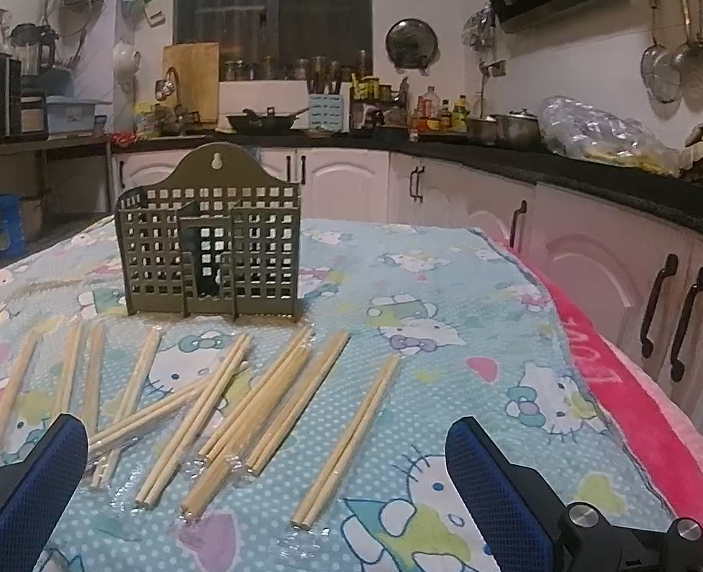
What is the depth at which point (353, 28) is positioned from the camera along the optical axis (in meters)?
2.215

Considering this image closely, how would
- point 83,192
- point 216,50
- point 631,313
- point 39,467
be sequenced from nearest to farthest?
point 39,467
point 631,313
point 83,192
point 216,50

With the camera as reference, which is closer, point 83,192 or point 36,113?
point 36,113

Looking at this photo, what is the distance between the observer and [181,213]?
380mm

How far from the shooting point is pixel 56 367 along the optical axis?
28.4 centimetres

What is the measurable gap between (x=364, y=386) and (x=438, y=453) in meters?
0.083

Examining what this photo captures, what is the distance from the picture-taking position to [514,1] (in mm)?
1414

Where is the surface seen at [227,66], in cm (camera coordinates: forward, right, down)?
(219.0, -65.0, -124.6)

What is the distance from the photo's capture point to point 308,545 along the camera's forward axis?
0.565ft

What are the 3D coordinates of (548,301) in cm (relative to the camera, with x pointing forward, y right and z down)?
(47.2, 22.9, 1.6)

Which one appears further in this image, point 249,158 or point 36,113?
point 36,113

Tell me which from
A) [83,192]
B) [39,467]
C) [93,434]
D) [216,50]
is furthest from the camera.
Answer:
[216,50]

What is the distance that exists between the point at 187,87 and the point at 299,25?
74.2cm

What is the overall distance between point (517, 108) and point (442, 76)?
666 millimetres

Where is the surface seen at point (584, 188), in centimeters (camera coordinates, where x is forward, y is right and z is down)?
(57.4, 35.0, -14.2)

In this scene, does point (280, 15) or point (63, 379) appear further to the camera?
point (280, 15)

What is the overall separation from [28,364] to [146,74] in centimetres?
234.5

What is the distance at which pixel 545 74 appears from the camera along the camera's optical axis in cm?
148.7

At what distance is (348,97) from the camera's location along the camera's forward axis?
2261mm

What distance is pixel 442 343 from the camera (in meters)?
0.384

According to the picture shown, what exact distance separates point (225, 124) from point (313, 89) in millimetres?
522

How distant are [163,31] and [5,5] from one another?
100.0 centimetres

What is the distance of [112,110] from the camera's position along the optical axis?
1.842 m
